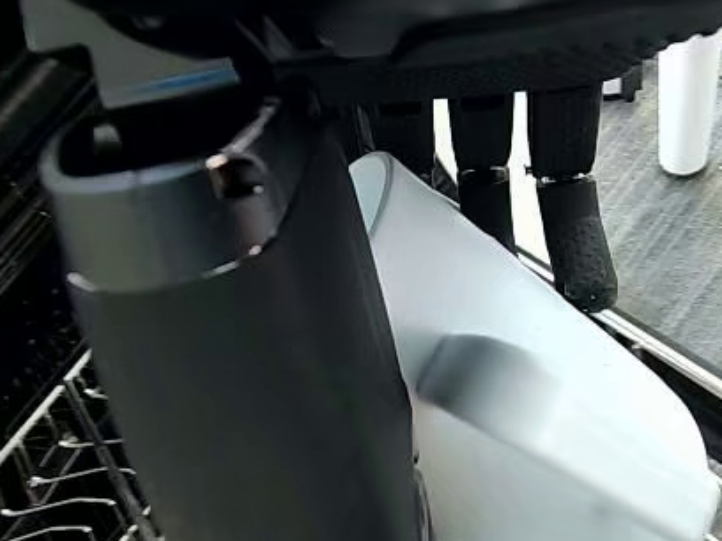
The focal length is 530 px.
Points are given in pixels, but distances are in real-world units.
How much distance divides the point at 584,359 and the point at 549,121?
6.3 centimetres

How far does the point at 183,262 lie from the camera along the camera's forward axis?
0.167 feet

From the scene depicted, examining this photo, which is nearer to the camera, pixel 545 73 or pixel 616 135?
pixel 545 73

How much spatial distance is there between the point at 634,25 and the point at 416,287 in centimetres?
6.0

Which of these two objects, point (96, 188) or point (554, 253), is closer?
point (96, 188)

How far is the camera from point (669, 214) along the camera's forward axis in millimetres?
637

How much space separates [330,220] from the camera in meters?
0.059

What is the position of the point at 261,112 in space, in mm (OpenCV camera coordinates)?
(-10, -17, 55)

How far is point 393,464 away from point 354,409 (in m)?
0.013

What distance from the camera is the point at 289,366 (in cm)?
5.8

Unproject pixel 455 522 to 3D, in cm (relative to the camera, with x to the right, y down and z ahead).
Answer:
(1.9, 4.9, 10.8)

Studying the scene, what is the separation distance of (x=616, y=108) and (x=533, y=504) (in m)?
0.752

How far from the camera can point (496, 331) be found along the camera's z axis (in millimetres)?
101

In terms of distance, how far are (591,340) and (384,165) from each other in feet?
0.187

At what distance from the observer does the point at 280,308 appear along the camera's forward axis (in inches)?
2.19

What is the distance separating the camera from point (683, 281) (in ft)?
1.977

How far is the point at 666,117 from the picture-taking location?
22.73 inches

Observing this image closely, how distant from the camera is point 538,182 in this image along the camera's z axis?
145 mm

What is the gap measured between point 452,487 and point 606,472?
0.099ft

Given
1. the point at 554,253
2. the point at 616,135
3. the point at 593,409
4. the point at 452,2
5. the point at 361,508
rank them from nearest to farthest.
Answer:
the point at 452,2, the point at 361,508, the point at 593,409, the point at 554,253, the point at 616,135

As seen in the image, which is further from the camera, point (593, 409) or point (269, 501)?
point (593, 409)

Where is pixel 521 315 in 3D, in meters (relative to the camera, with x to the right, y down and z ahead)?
(0.032, 0.009, 0.104)

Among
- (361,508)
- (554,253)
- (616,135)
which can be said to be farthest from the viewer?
(616,135)
